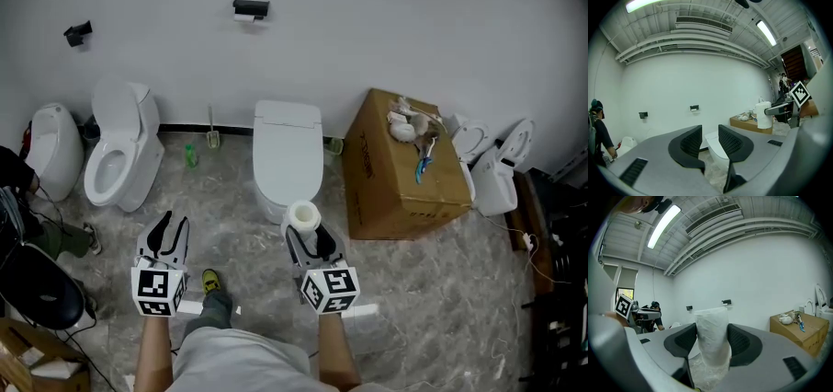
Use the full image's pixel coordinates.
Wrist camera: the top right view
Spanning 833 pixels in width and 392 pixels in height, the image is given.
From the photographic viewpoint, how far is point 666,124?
1.005 meters

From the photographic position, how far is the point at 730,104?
1.548 metres

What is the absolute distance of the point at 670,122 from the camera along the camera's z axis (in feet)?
3.420

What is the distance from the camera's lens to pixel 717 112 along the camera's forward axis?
1.403m

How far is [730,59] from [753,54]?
104.3cm

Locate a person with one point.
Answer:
[597, 129]

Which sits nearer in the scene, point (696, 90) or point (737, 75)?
point (696, 90)

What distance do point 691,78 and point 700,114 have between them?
859 mm

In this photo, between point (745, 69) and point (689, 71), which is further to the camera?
point (745, 69)

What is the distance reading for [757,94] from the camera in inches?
82.54

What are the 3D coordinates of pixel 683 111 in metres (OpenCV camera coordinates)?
(-0.590, 0.316, 1.156)

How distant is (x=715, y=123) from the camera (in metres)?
1.350

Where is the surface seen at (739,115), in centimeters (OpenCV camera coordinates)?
(77.1, 48.4, 141.3)

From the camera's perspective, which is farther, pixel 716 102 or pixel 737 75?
pixel 737 75

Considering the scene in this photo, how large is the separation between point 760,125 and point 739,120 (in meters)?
1.117

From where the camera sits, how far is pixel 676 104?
1125 mm

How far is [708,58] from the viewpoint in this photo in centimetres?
152.5

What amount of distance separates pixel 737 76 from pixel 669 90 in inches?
80.30
